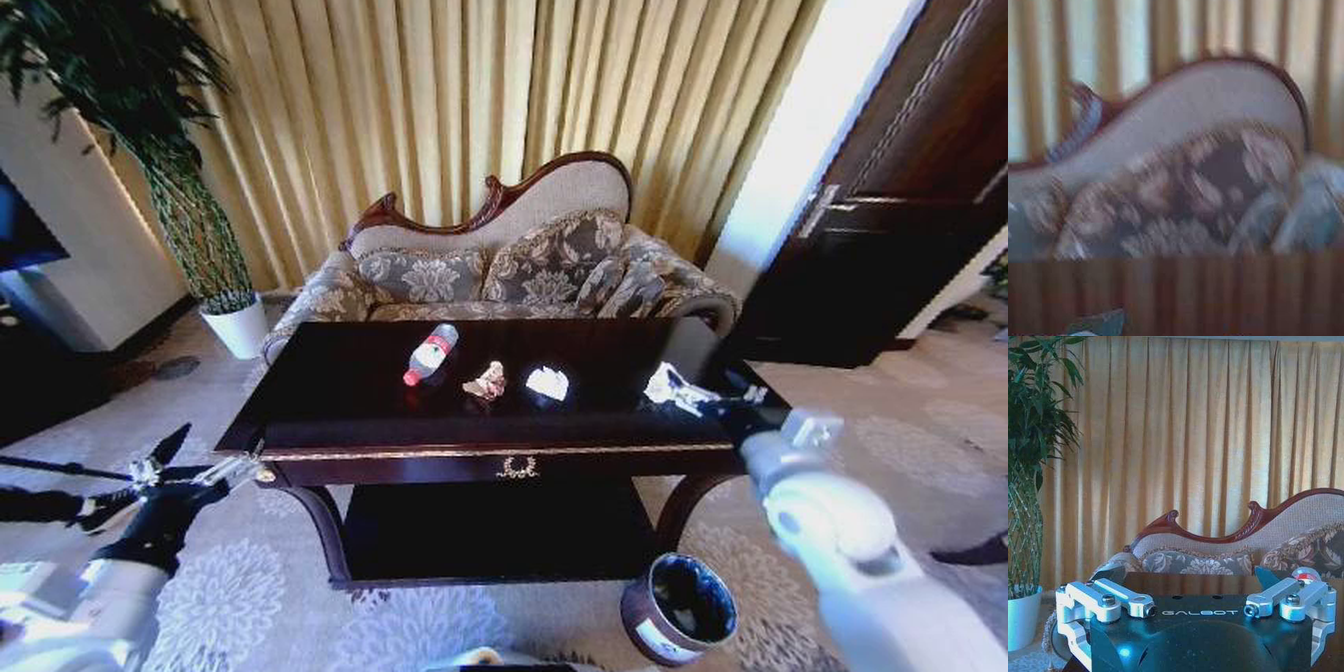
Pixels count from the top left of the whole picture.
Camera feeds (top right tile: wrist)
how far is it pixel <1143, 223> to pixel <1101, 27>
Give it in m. Roughly 1.067 meters.
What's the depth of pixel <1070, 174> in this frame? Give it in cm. The depth is 170.8 centimeters.
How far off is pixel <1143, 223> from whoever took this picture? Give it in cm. Roughly 147.6 centimeters from the viewpoint.
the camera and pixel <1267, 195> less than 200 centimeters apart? yes
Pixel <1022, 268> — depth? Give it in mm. Roughly 558 millimeters.
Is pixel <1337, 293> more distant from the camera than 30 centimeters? yes
